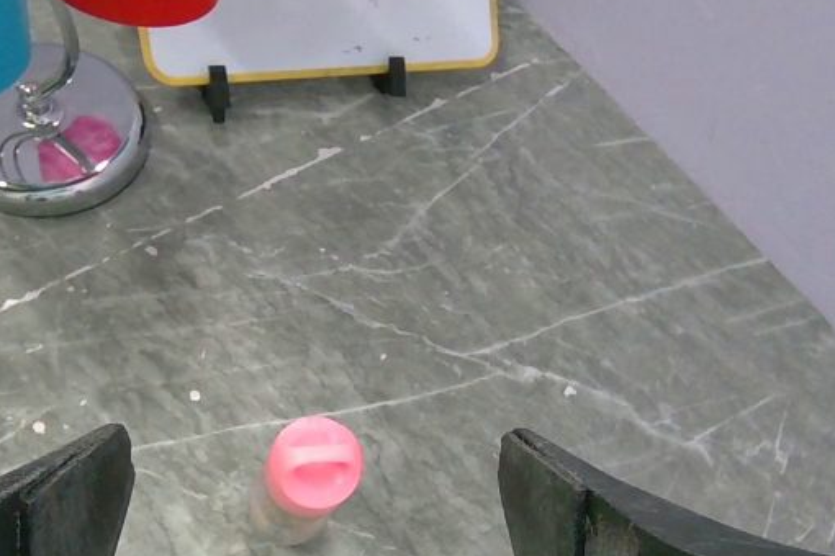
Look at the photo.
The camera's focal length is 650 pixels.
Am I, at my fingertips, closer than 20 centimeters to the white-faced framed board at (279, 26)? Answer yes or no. no
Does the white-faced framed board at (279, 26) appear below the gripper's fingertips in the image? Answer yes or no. no
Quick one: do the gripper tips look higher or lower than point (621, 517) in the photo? higher
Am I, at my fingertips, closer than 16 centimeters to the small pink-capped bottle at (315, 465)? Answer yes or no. yes
